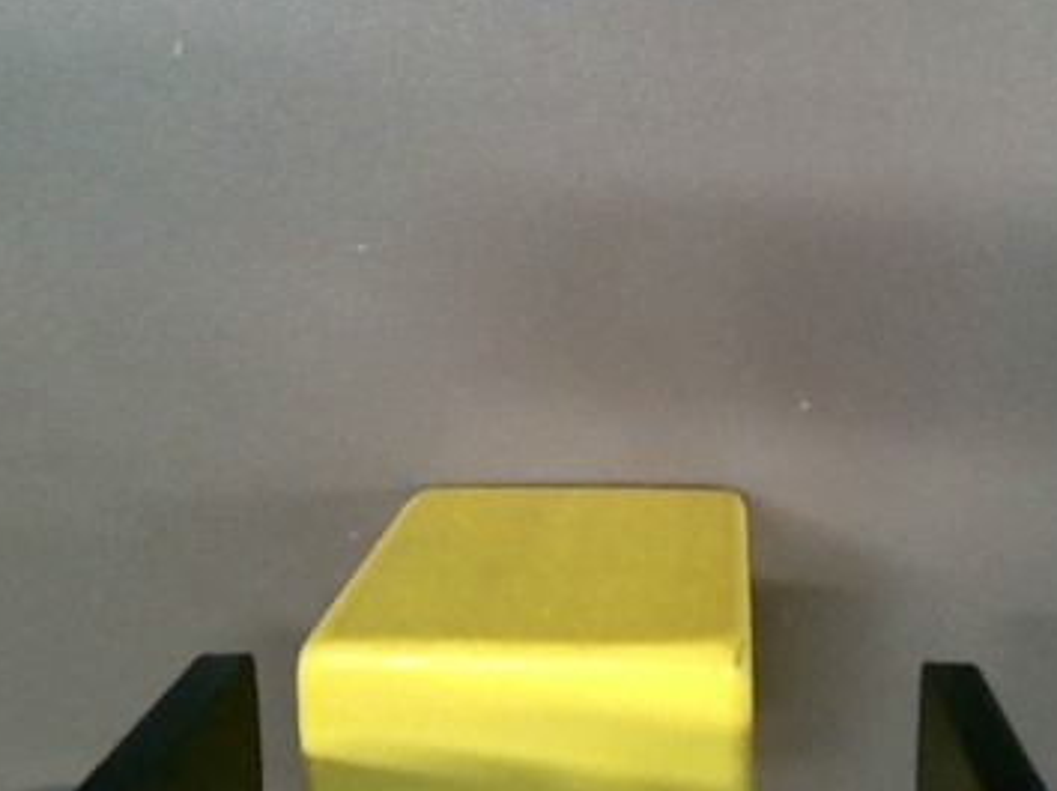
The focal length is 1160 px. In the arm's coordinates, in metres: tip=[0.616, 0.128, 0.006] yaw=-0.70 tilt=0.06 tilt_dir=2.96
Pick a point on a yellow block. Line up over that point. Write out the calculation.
Yellow block: at (527, 708)
Spot straight below the gripper: (600, 693)
Offset right in the image: about -0.003 m
Offset up in the image: about 0.019 m
Image right, in the arm's axes = (cos(yaw), sin(yaw)) = (cos(-0.70), sin(-0.70)) = (0.765, -0.644)
Image up, in the arm's axes = (-sin(yaw), cos(yaw)) = (0.644, 0.765)
Move = offset right * image right + offset up * image up = -0.003 * (0.765, -0.644) + 0.019 * (0.644, 0.765) = (0.010, 0.016) m
Goal = tip + move = (0.616, 0.128) + (0.010, 0.016) = (0.626, 0.144) m
Length of the move = sqrt(0.010^2 + 0.016^2) = 0.019 m
Lined up to begin with (within 0.02 m)? 0.019 < 0.02, so yes
